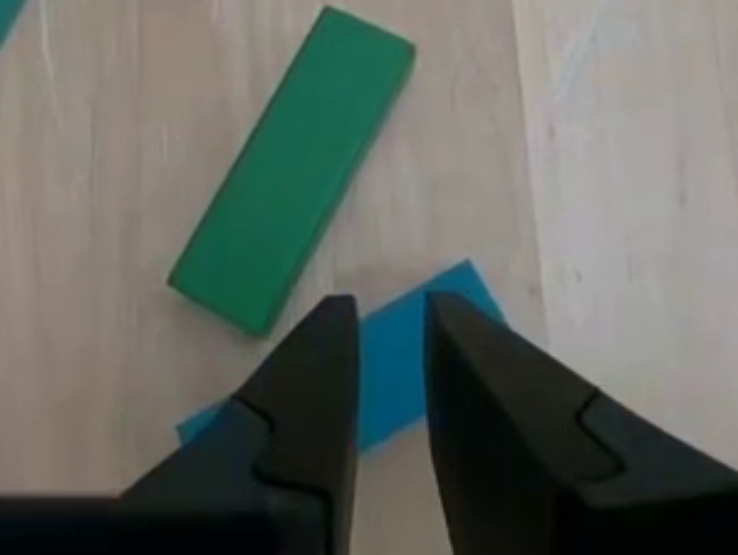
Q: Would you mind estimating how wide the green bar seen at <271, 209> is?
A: about 2.3 cm
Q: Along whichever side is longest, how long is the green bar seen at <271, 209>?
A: about 7.3 cm
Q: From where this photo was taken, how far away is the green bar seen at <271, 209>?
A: about 17.8 cm
